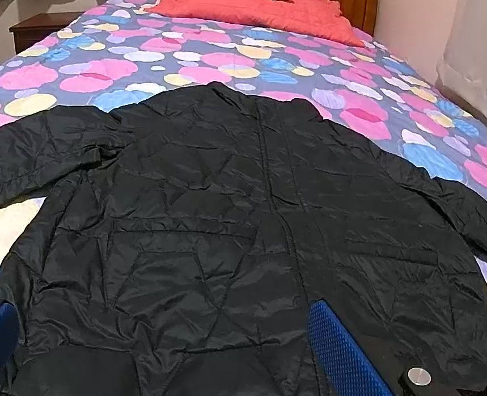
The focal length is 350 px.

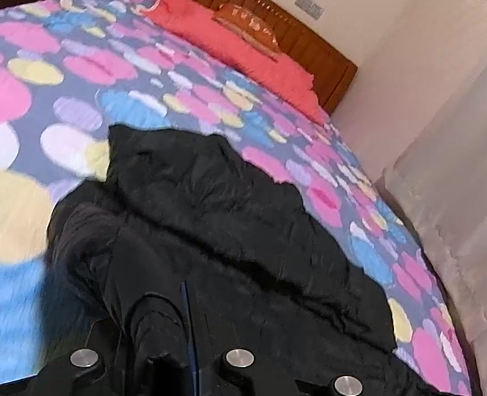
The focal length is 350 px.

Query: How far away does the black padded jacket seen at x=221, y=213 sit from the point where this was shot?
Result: about 16.5 in
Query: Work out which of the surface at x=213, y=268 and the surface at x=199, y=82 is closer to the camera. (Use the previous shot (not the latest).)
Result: the surface at x=213, y=268
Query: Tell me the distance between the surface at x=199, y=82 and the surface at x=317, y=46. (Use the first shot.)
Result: about 27.7 in
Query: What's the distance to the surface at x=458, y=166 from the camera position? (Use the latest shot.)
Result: about 42.0 in
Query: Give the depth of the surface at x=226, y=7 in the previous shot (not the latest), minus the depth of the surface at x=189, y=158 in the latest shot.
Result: 34.2 in
